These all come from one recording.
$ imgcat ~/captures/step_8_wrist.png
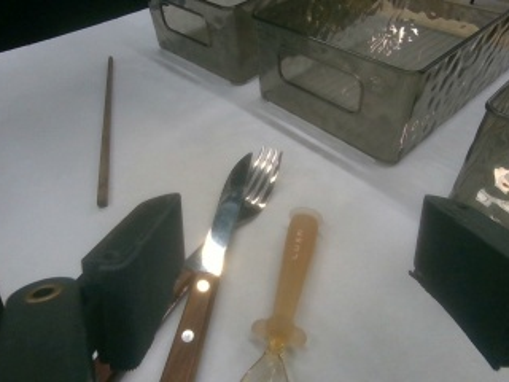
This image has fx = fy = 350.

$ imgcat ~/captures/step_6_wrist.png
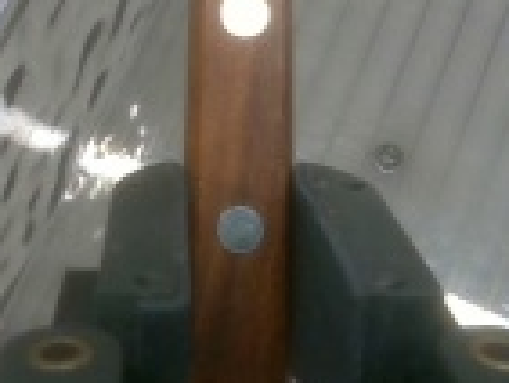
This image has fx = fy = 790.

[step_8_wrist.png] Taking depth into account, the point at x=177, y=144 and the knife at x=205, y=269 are 13.3 cm apart.
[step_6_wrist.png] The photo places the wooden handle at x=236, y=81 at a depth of 8.7 cm.
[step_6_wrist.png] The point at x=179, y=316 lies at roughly 6.8 cm from the camera.
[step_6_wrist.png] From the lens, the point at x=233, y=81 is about 8.7 cm away.
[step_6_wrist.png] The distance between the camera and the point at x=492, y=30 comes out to 22.2 cm.
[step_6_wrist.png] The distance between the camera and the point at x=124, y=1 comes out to 18.8 cm.
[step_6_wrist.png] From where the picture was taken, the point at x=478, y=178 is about 21.1 cm away.
